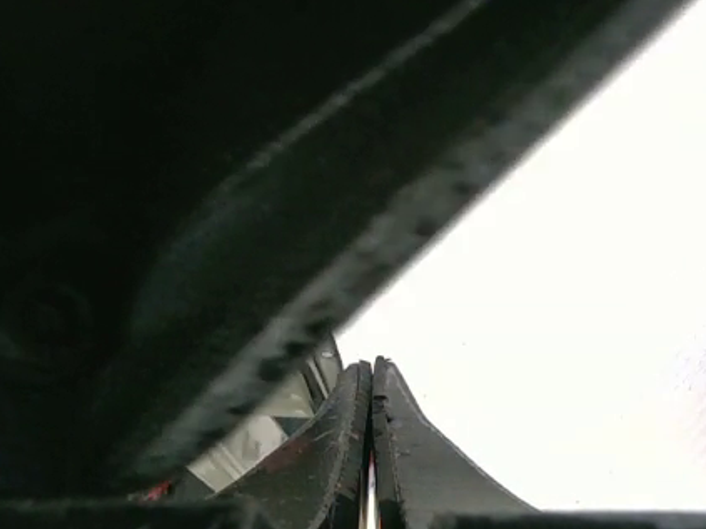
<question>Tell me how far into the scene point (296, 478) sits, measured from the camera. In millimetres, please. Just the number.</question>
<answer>82</answer>
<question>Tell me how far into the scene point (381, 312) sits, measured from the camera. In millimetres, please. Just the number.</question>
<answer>327</answer>
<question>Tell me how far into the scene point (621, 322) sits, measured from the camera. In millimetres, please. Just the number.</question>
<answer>234</answer>
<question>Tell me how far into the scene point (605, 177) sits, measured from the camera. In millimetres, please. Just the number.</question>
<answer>254</answer>
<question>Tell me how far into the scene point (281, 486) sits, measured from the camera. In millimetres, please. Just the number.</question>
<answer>78</answer>
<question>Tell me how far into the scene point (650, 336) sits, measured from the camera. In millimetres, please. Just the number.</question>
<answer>226</answer>
